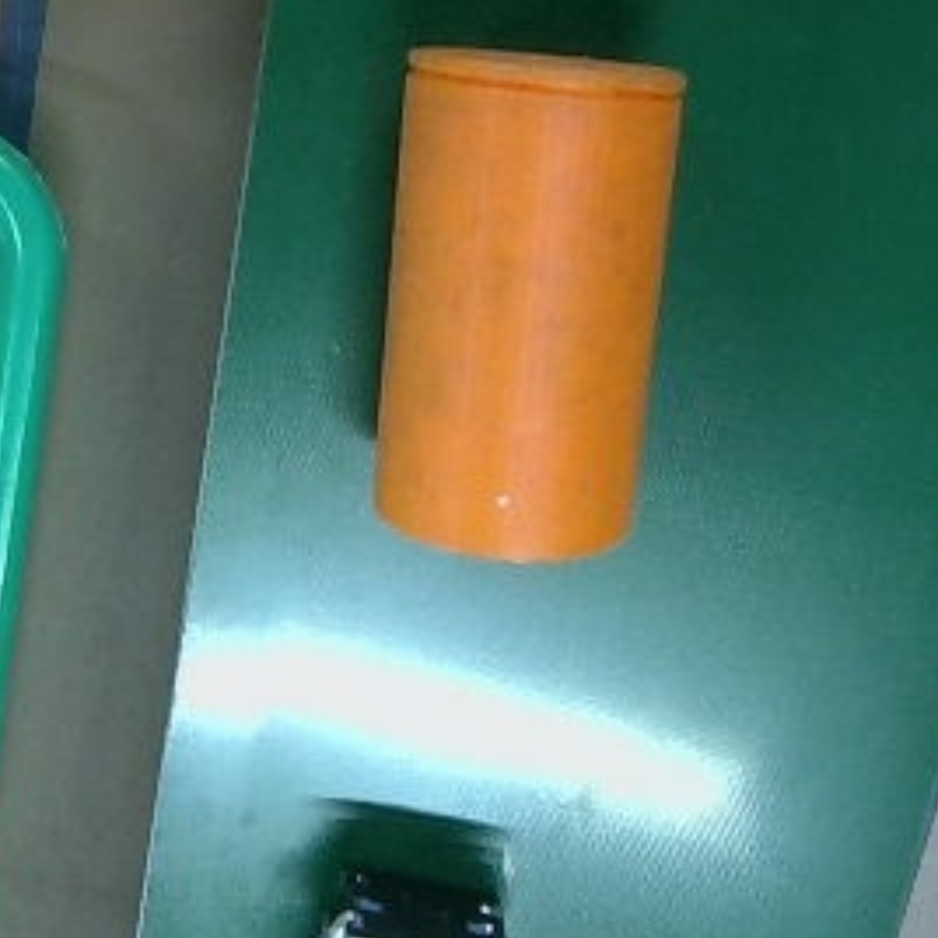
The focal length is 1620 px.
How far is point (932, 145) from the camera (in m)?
0.28
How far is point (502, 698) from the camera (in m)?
0.31
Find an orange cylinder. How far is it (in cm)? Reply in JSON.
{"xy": [533, 155], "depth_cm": 24.7}
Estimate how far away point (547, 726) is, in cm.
31.2
